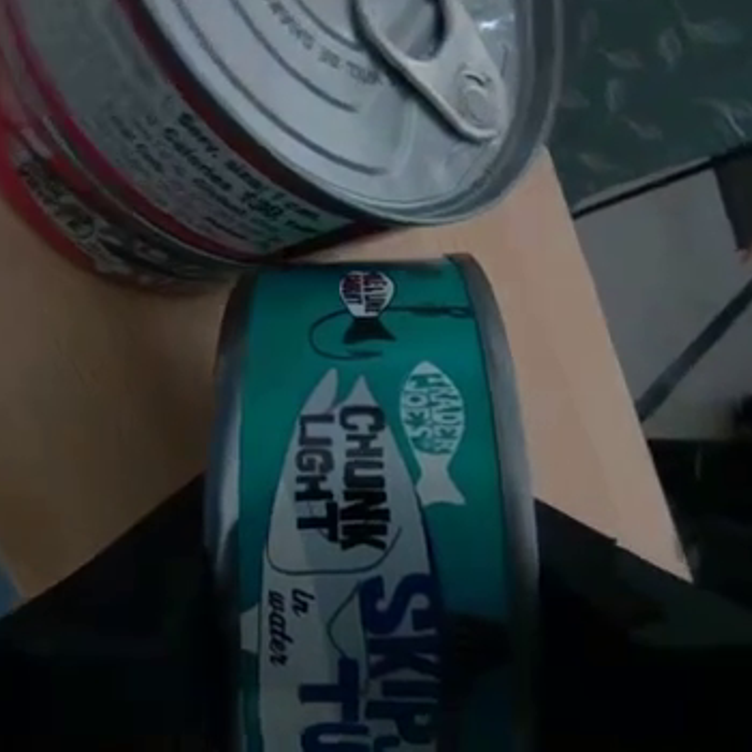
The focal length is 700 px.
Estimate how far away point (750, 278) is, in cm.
248.0
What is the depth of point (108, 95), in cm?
8.0
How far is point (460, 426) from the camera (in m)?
0.074
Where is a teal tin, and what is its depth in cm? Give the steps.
Position in the image: (372, 546)
Edge pixels: (206, 506), (531, 502)
Apparent size = sqrt((531 - 206)^2 + (506 - 502)^2) = 325 px
True size ≈ 3.4 cm
Distance from the camera = focal length * true size / apparent size = 700 * 3.4 / 325 = 7.3 cm
